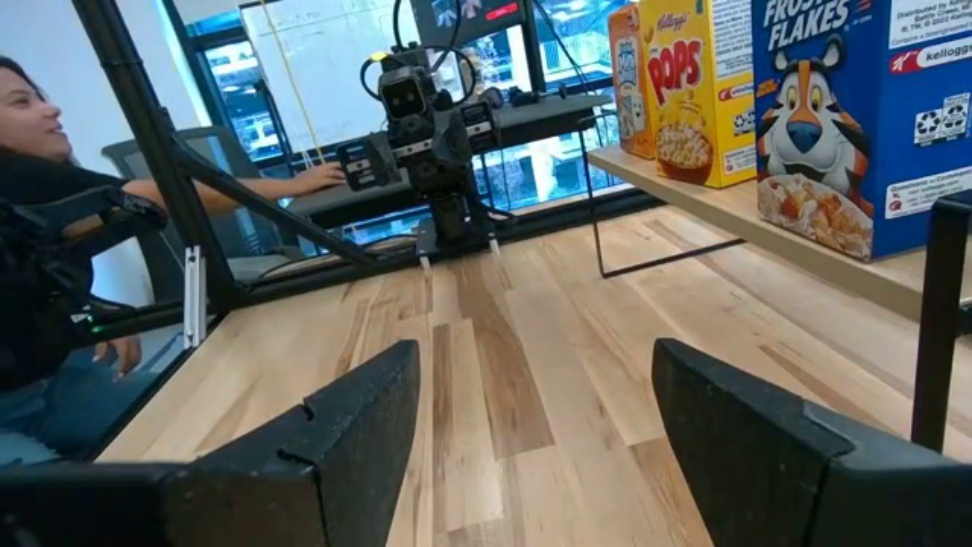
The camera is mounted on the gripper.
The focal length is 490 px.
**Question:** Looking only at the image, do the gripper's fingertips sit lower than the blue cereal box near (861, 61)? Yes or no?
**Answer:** Yes

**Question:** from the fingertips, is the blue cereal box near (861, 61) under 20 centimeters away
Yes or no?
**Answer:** Yes

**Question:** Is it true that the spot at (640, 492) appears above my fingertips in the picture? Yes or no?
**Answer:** No

